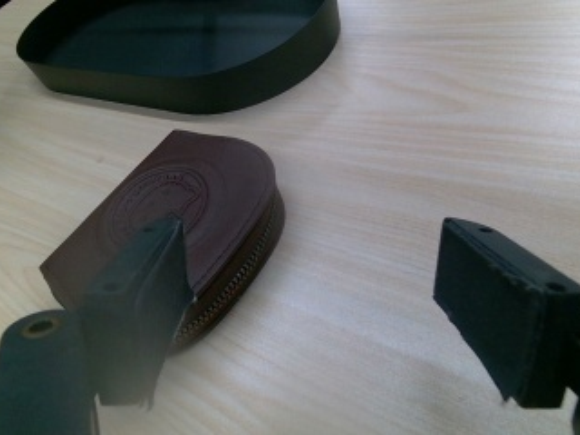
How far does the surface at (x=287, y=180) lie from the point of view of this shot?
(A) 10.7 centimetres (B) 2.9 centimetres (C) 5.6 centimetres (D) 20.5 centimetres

(D)

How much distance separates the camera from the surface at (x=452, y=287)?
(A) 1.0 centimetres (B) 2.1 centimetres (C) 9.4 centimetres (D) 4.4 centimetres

(C)

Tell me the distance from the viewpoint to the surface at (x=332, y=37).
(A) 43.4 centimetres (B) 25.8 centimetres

(B)

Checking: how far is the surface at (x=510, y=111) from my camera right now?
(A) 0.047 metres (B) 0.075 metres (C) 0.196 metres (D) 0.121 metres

(C)

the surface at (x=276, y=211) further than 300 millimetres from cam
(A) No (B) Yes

(A)

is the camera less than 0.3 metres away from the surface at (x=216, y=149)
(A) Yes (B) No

(A)

